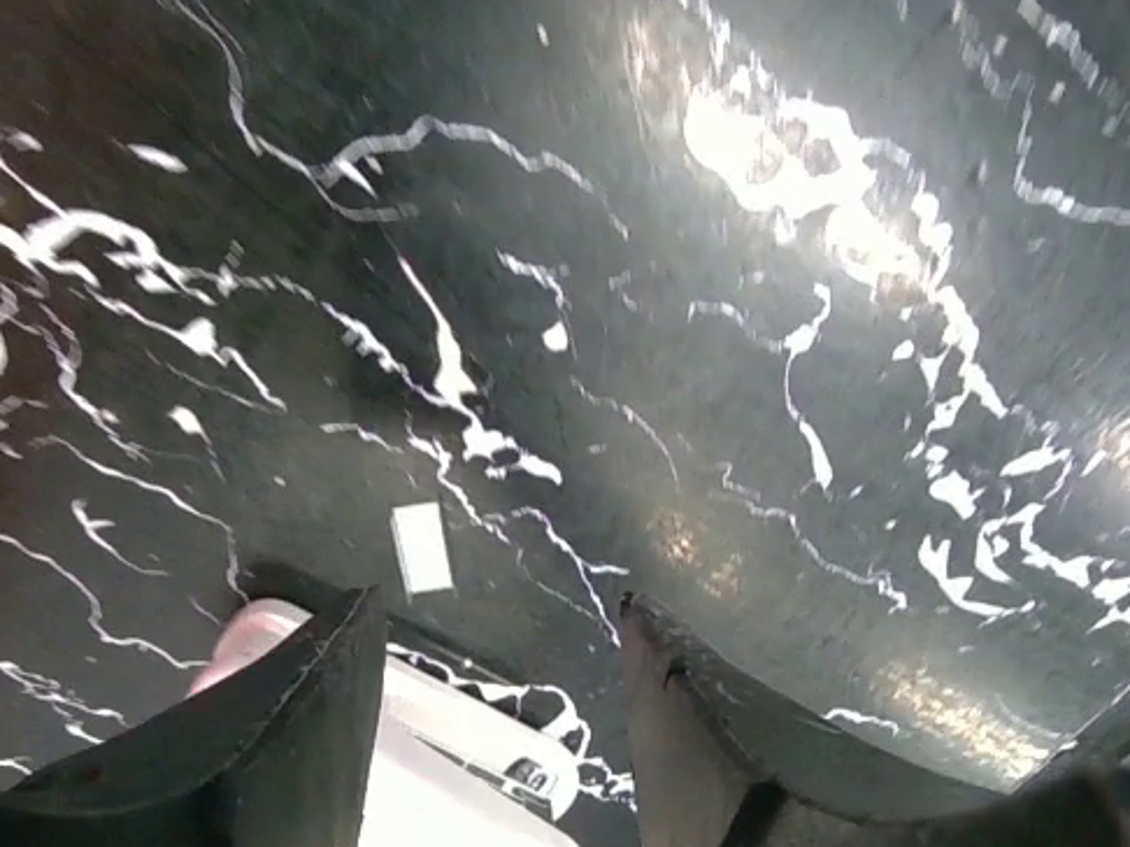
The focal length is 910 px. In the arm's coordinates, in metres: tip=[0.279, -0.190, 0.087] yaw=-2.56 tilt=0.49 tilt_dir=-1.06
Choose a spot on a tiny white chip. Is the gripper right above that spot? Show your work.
Tiny white chip: pixel (417, 522)
Spot straight below the gripper: (491, 455)
Offset right in the image ≈ -0.019 m
Offset up in the image ≈ -0.018 m
Image right, in the arm's axes = (cos(yaw), sin(yaw)) = (cos(-2.56), sin(-2.56)) = (-0.836, -0.549)
Image up, in the arm's axes = (-sin(yaw), cos(yaw)) = (0.549, -0.836)
Move = offset right · image right + offset up · image up = -0.019 · (-0.836, -0.549) + (-0.018) · (0.549, -0.836) = (0.006, 0.025) m
New position = tip + move = (0.279, -0.190) + (0.006, 0.025) = (0.285, -0.165) m
Length of the move = √(0.006² + 0.025²) = 0.026 m
Lined up (within 0.02 m)? 0.026 ≥ 0.02, so no
